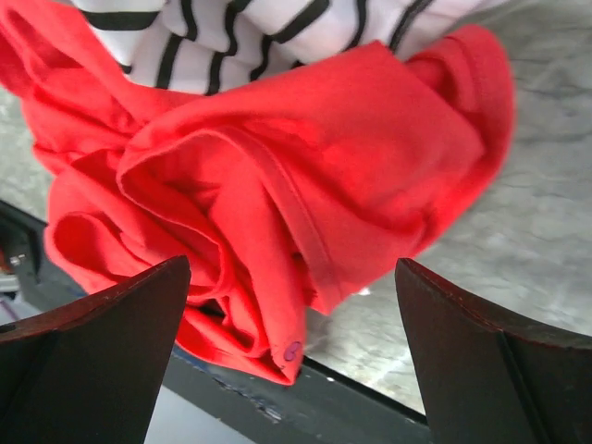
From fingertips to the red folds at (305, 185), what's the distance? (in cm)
3.3 centimetres.
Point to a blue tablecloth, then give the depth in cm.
Blue tablecloth not found.
